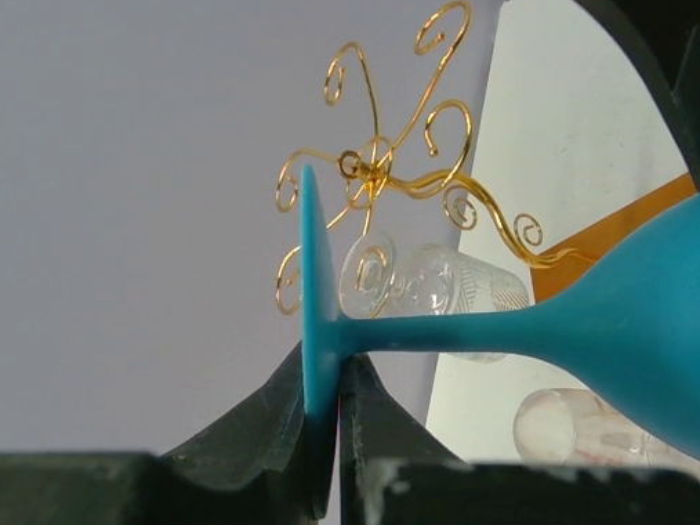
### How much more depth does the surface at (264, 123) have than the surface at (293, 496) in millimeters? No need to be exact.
Around 639 millimeters deeper.

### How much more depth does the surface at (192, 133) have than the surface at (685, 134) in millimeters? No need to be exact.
Around 500 millimeters deeper.

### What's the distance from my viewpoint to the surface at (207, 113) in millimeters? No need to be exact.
Close to 678 millimeters.

